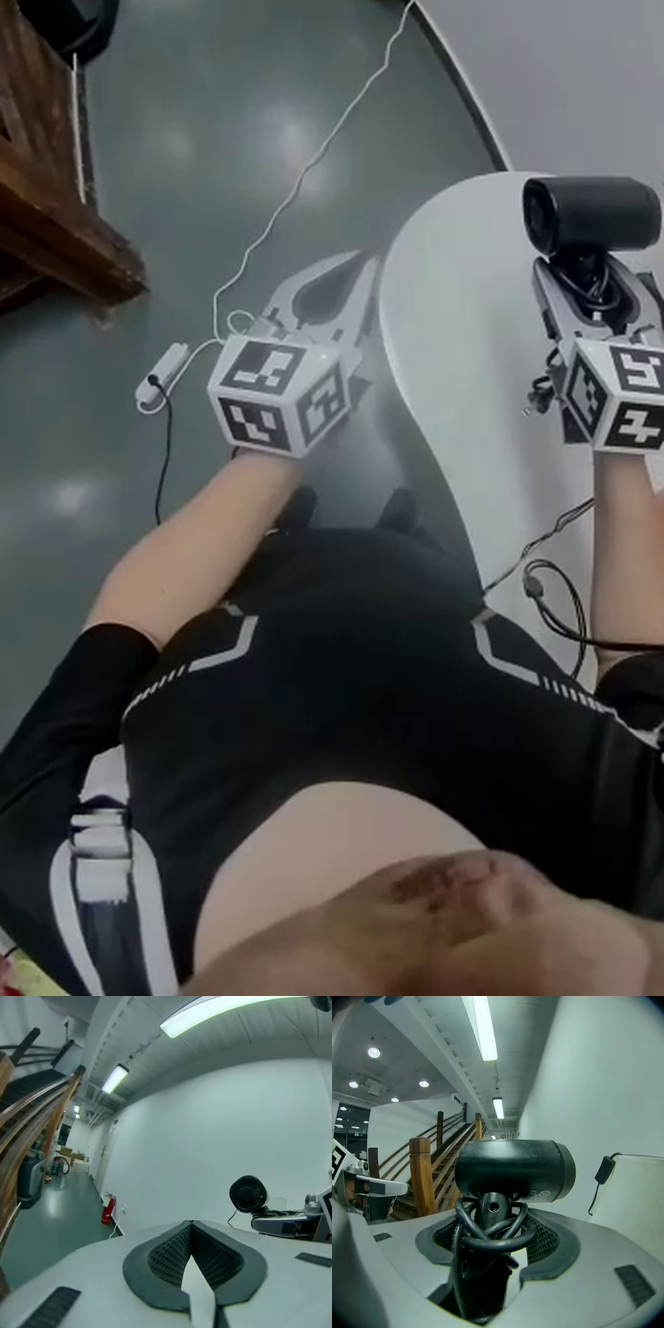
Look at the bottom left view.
Q1. Which object, the point at (207, 1069) or the dryer near (248, 1194), has more distance to the camera?
A1. The point at (207, 1069) is the farther one.

Q2. I need to know which is nearer the camera, the point at (86, 1137) or the point at (106, 1113).
A2. Going with the point at (106, 1113).

Q3. Need depth of the point at (256, 1115) from the camera. Give it in cm.
A3. 58.8 cm.

